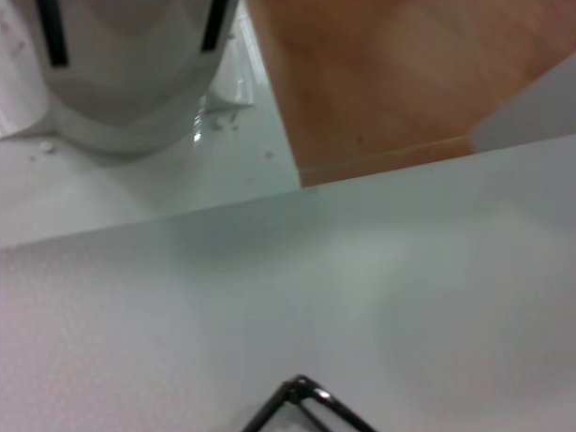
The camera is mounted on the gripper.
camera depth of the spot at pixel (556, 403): 24 centimeters
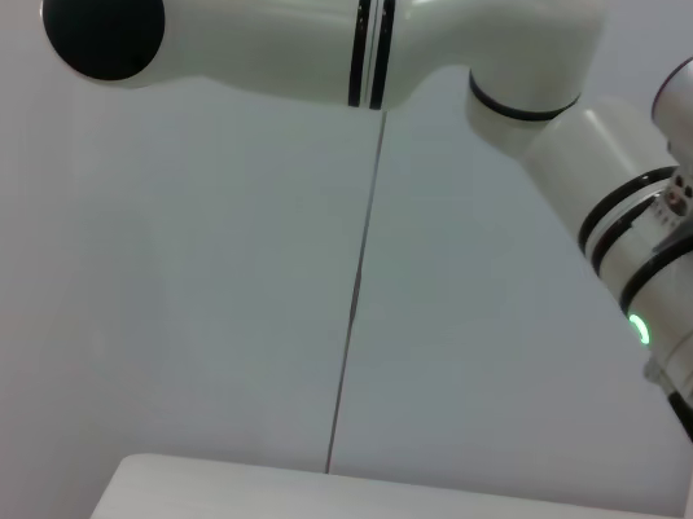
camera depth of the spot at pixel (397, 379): 77 centimeters
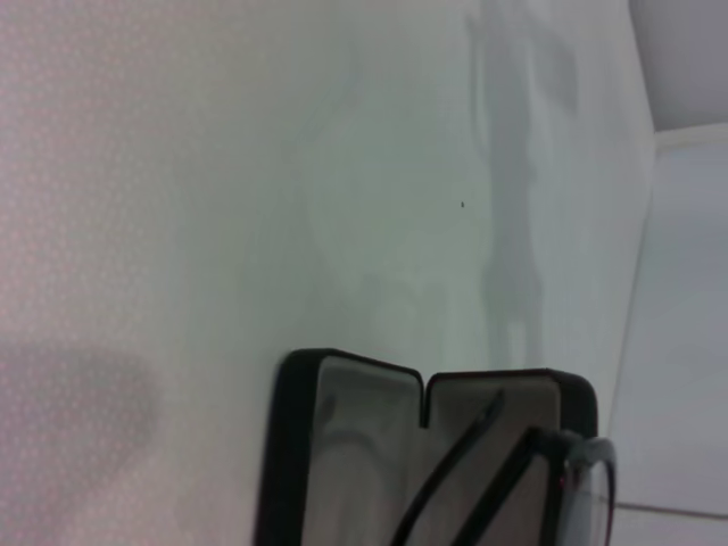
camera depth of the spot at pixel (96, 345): 14 centimeters
